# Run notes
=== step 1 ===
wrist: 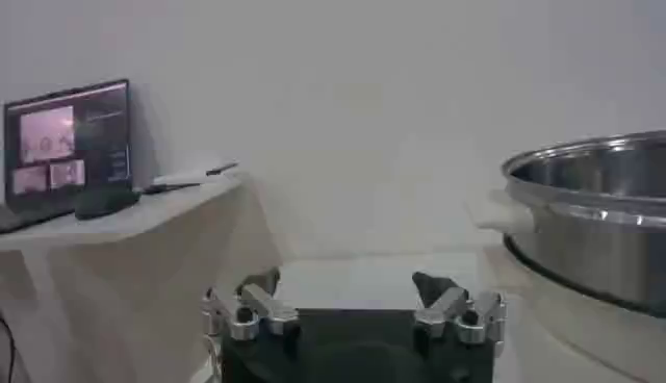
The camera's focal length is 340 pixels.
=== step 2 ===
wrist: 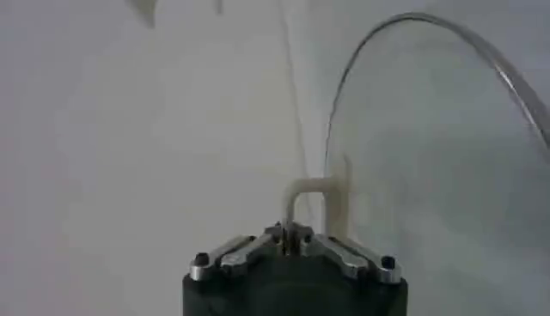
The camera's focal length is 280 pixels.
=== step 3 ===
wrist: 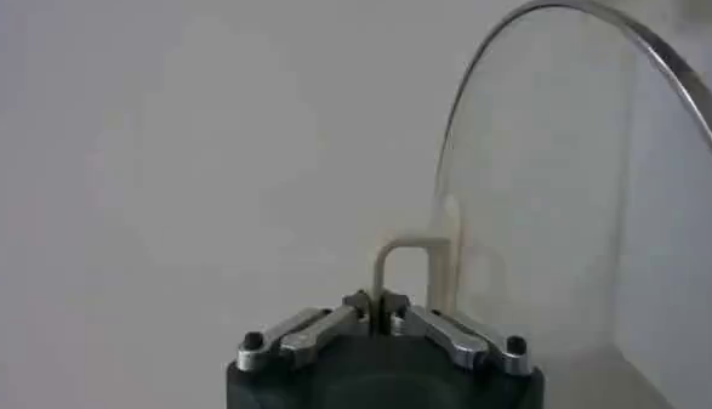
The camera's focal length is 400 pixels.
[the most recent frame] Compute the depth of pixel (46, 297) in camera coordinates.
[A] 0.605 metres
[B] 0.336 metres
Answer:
A
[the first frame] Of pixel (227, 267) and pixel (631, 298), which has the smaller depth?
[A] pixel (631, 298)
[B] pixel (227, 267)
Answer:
A
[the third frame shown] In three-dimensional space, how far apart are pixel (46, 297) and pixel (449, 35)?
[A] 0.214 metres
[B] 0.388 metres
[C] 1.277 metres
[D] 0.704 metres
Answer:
D
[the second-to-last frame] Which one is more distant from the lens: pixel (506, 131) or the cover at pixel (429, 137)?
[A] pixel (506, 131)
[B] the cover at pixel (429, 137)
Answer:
B
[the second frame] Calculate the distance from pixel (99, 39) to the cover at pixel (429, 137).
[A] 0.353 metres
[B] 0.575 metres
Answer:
B
